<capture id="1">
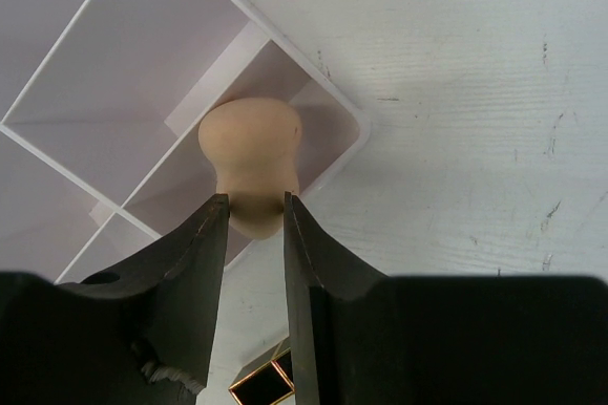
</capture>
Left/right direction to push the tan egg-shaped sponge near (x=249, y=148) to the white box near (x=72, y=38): left.
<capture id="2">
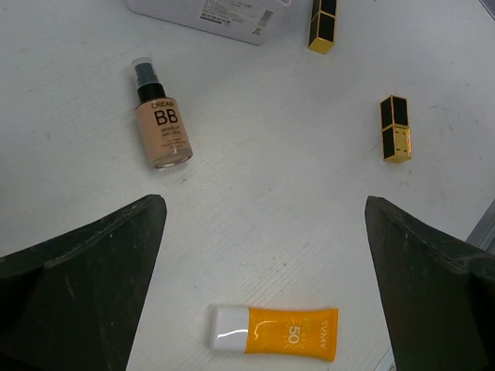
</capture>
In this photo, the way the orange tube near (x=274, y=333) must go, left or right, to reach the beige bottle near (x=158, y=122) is left.
